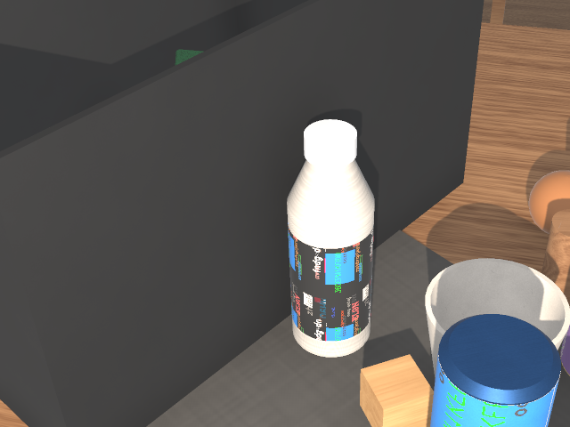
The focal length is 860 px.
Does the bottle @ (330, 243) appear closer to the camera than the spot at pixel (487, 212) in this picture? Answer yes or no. Yes
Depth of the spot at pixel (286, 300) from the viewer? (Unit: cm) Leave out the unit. 57.7
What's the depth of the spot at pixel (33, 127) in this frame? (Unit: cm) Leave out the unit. 68.3
